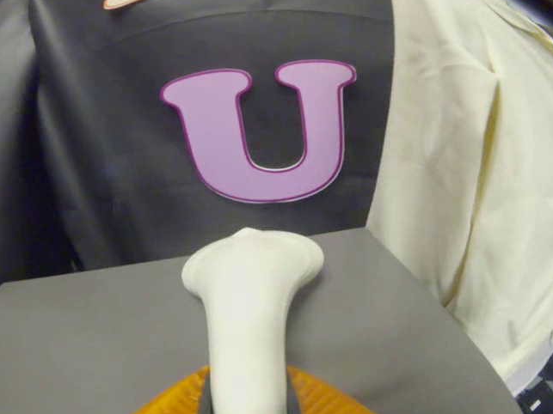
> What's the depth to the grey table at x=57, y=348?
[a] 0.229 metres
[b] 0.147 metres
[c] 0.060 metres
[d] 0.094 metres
[b] 0.147 metres
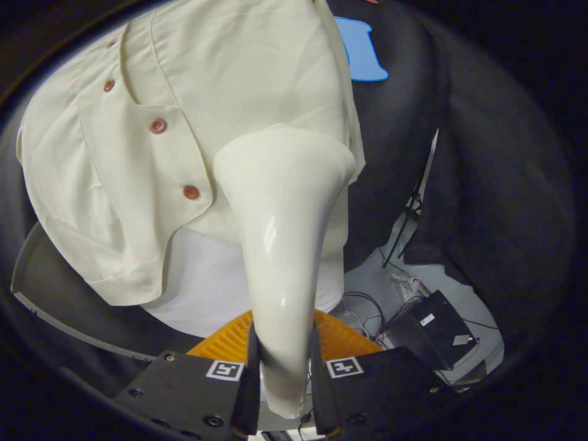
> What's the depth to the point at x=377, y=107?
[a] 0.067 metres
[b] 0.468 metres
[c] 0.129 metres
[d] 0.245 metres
[b] 0.468 metres
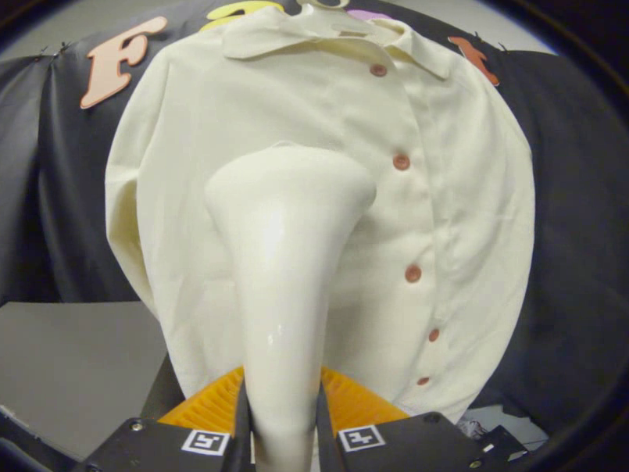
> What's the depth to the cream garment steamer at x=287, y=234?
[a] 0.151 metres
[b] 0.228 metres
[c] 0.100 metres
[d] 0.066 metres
[c] 0.100 metres
